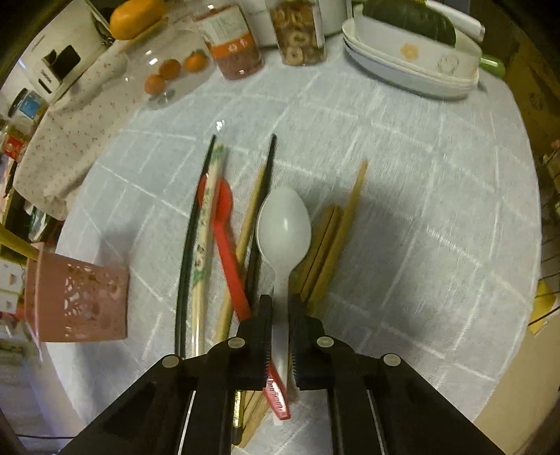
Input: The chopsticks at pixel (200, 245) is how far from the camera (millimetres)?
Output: 151
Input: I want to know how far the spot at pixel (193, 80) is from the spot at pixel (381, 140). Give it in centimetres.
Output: 28.2
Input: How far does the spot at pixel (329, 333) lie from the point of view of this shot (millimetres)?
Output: 125
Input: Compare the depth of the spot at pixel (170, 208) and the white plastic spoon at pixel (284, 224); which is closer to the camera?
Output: white plastic spoon at pixel (284, 224)
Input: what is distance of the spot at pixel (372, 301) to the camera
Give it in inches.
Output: 4.9
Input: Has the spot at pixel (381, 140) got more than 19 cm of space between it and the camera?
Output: nope
